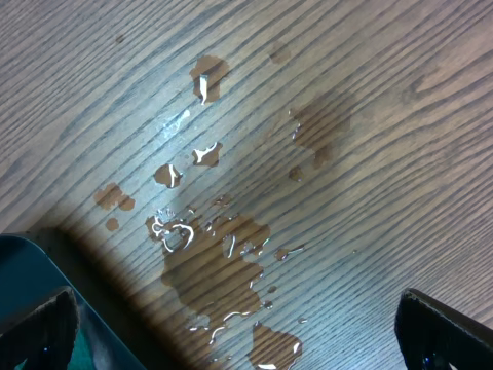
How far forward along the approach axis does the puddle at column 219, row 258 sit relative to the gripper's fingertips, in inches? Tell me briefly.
4.7in along the approach axis.
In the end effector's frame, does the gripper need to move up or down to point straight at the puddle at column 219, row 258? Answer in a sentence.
You'd move down.
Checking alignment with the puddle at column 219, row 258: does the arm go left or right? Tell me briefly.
Left!
